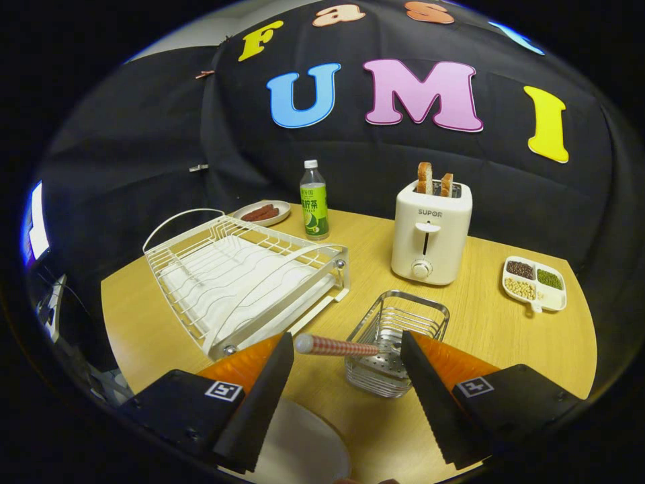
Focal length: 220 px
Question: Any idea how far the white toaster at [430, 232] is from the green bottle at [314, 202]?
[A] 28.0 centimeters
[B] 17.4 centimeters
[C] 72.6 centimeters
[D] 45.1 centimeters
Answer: [A] 28.0 centimeters

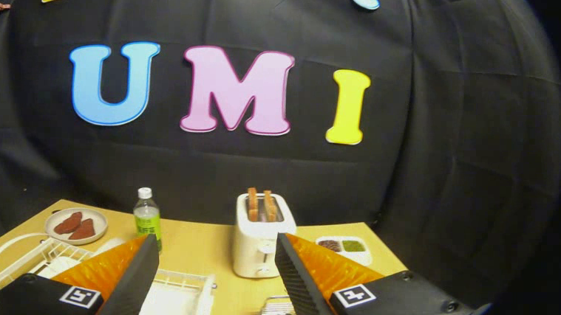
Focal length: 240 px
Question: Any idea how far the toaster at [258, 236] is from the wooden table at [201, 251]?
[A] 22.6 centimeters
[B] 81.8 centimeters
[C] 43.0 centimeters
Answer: [A] 22.6 centimeters

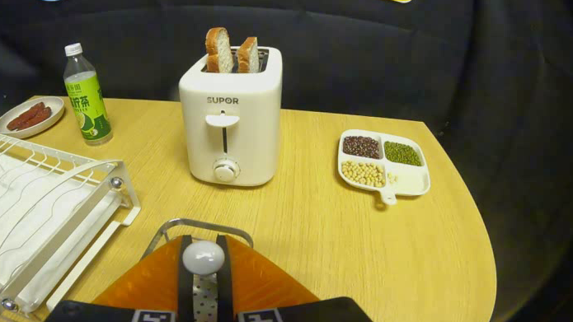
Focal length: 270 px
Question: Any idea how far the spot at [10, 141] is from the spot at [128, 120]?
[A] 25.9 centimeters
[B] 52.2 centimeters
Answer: [A] 25.9 centimeters

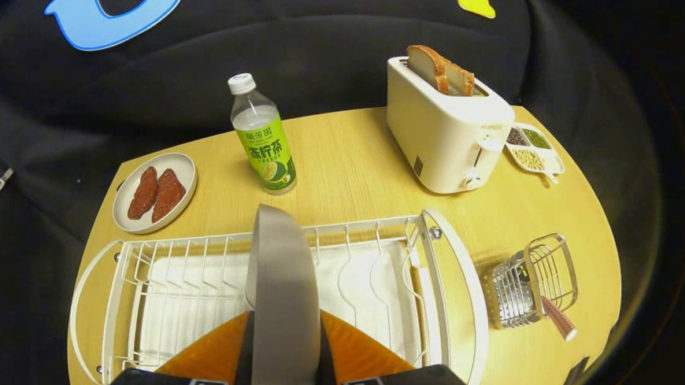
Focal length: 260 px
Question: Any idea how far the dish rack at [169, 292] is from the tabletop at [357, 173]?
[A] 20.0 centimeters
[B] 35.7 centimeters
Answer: [B] 35.7 centimeters

